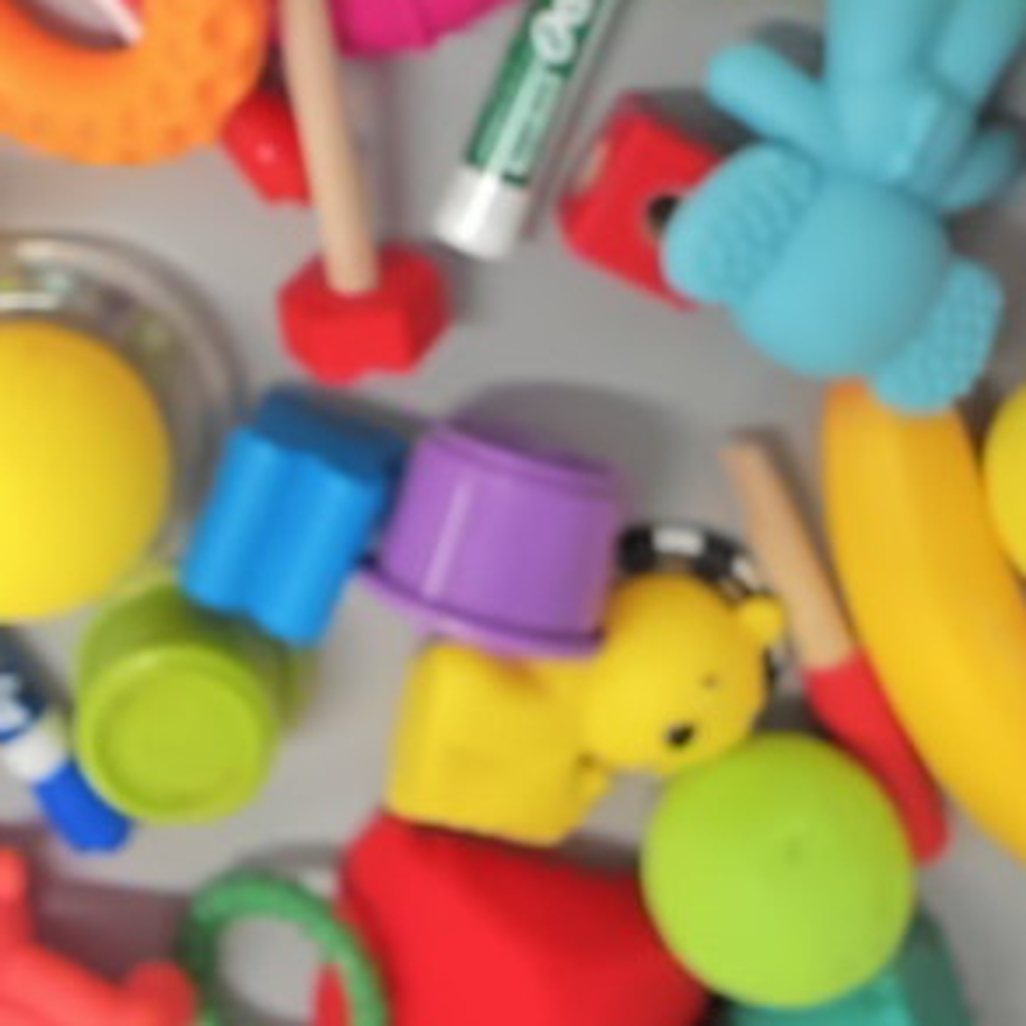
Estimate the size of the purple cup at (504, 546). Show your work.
Real size ≈ 4.9 cm
Endpoints: (394, 517), (614, 575)
Size in pixels = √((614 - 394)² + (575 - 517)²) = 228 px
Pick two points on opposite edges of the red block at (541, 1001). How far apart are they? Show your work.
Real size ≈ 7.5 cm
Endpoints: (393, 1001), (705, 1001)
Size in pixels = 705 - 393 = 312 px
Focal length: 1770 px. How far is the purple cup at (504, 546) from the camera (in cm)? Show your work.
Depth = focal length × real size / size in pixels = 1770 × 4.9 / 228 = 38.0 cm
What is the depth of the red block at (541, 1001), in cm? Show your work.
Depth = focal length × real size / size in pixels = 1770 × 7.5 / 312 = 42.5 cm
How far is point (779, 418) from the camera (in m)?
0.411
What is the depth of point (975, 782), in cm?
40.1
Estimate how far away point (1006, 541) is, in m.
0.379
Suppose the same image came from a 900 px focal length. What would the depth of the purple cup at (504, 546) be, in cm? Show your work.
Depth = focal length × real size / size in pixels = 900 × 4.9 / 228 = 19.3 cm
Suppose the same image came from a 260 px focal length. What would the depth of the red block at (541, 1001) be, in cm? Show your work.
Depth = focal length × real size / size in pixels = 260 × 7.5 / 312 = 6.2 cm
